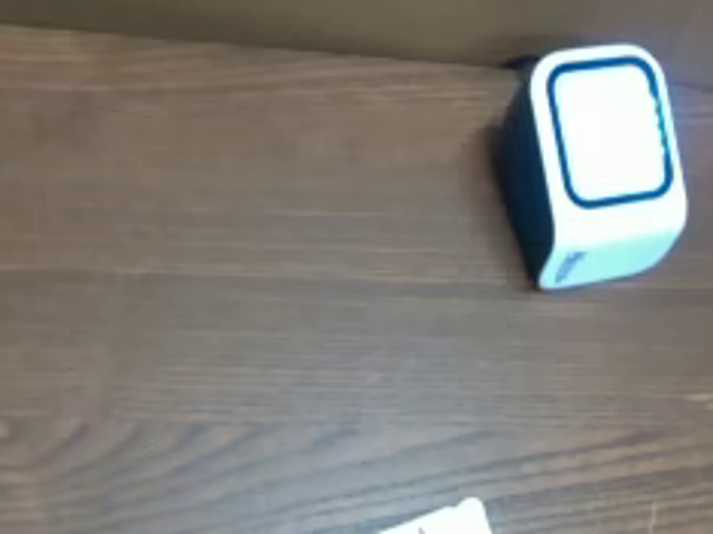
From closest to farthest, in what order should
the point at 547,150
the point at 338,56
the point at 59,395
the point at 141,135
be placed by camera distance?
the point at 59,395
the point at 547,150
the point at 141,135
the point at 338,56

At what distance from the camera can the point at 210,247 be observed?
0.588m

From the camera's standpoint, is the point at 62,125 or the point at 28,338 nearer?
the point at 28,338

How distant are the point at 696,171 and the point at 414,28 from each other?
0.216 meters

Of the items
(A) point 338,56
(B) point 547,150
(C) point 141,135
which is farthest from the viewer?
(A) point 338,56

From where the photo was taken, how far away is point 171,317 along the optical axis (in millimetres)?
564

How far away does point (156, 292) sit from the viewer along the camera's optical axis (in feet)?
1.866

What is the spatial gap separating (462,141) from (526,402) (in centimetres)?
18.1

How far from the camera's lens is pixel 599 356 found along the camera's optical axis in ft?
1.985

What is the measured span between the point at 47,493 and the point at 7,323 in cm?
9.9

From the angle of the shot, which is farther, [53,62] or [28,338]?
[53,62]

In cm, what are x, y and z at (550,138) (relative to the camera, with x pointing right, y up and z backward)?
(11.1, 7.2, -57.1)

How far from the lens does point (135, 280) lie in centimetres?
56.9

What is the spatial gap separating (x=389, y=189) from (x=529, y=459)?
190 millimetres

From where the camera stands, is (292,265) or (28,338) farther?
(292,265)

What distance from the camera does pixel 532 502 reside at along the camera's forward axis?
555 mm

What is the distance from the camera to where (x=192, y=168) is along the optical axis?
0.609 meters

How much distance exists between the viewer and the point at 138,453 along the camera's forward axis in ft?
1.724

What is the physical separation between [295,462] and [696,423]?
250 mm

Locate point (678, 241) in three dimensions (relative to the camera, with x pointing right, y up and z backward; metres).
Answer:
(0.213, 0.016, -0.654)

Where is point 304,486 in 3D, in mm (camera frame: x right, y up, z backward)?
(-28, -121, -535)

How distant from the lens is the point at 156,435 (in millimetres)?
532

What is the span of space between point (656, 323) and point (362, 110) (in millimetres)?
233
